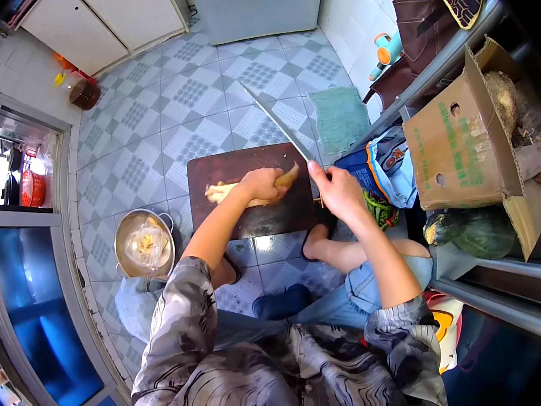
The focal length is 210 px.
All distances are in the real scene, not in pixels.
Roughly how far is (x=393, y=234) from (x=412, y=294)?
0.512 meters

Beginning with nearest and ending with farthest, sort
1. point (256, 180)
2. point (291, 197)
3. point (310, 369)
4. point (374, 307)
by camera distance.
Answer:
point (310, 369) → point (374, 307) → point (256, 180) → point (291, 197)

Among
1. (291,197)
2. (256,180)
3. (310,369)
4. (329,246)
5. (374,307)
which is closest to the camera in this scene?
(310,369)

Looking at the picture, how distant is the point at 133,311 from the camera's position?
285 millimetres

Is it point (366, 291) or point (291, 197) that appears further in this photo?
point (291, 197)

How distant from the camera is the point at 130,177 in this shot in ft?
2.492

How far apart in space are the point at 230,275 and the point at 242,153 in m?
0.394

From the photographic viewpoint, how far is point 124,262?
2.238ft

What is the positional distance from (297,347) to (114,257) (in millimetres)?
912

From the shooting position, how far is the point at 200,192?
596 millimetres

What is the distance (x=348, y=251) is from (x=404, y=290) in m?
0.221

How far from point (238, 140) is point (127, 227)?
0.566 meters

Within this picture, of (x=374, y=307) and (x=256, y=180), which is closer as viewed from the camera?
(x=374, y=307)

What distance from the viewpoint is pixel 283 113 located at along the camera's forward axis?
0.766 m

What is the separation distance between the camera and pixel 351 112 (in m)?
0.760

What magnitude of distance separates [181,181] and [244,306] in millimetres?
543

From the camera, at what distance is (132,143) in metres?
0.774

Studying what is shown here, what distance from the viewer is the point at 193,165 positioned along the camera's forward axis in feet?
1.939

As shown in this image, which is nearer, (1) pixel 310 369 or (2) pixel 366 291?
(1) pixel 310 369

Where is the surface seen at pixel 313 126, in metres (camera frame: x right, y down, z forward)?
(0.168, -0.297, 0.759)

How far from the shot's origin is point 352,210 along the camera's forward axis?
29.7 cm

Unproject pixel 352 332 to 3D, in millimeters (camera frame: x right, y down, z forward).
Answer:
(161, 243, 318)

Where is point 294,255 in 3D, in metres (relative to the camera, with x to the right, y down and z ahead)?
(0.086, 0.189, 0.732)
